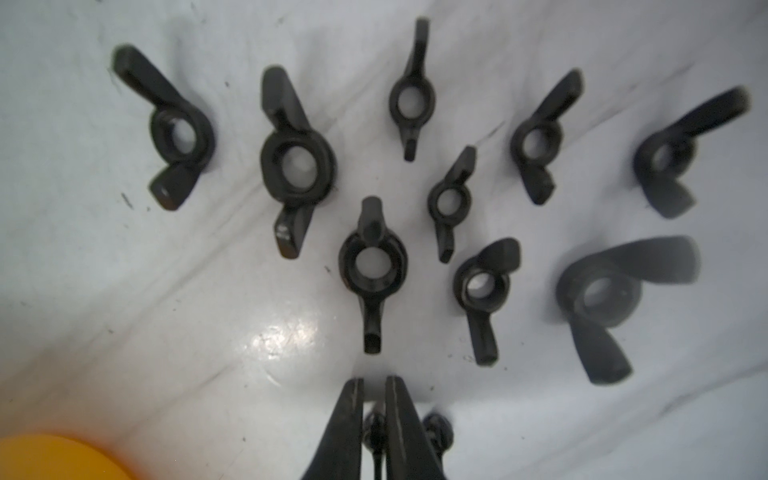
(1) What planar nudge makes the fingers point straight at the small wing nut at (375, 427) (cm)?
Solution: left by 0.1 cm and down by 1.3 cm
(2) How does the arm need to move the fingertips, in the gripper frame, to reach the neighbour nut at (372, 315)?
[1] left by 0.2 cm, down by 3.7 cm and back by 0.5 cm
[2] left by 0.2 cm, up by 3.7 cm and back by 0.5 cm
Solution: 2
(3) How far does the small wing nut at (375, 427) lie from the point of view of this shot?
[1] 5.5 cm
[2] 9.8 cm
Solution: 2
